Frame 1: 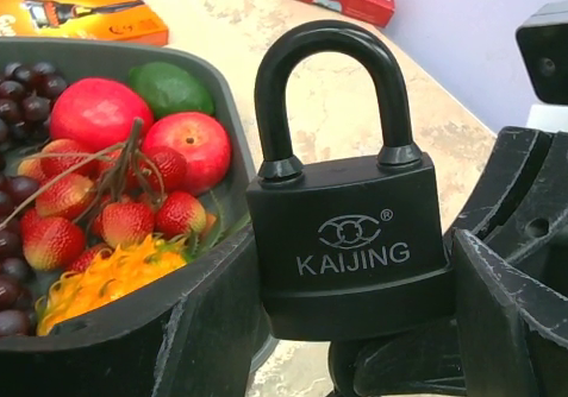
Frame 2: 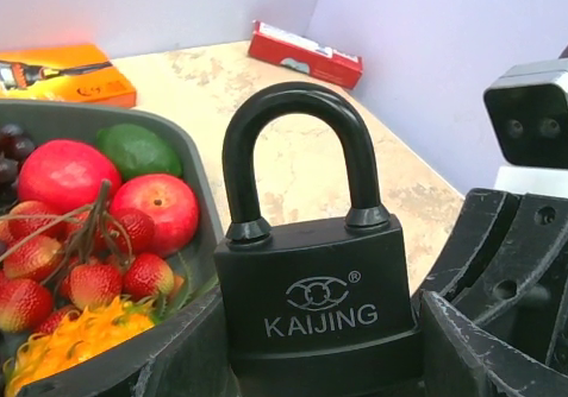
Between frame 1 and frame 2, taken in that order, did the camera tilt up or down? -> up
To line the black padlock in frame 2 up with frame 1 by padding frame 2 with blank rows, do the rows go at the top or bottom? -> bottom
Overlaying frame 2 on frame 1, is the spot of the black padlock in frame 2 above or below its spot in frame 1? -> below
